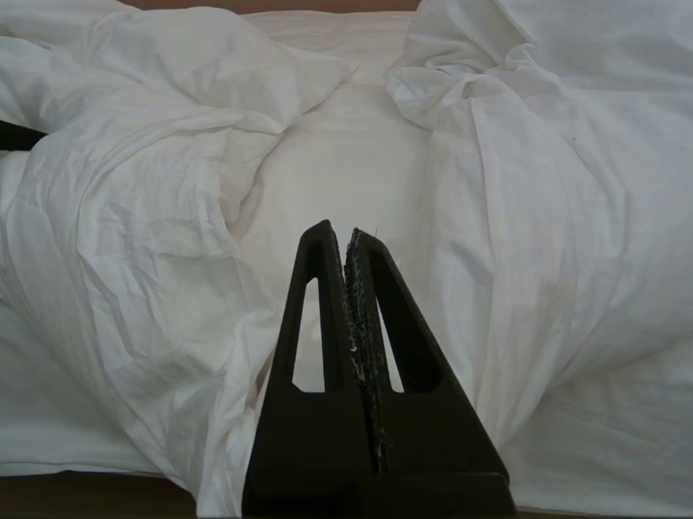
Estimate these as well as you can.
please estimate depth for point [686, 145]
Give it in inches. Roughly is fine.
15 inches
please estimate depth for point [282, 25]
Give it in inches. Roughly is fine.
57 inches
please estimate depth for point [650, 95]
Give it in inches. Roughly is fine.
16 inches
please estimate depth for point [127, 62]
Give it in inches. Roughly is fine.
25 inches
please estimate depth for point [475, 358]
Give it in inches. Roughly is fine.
11 inches
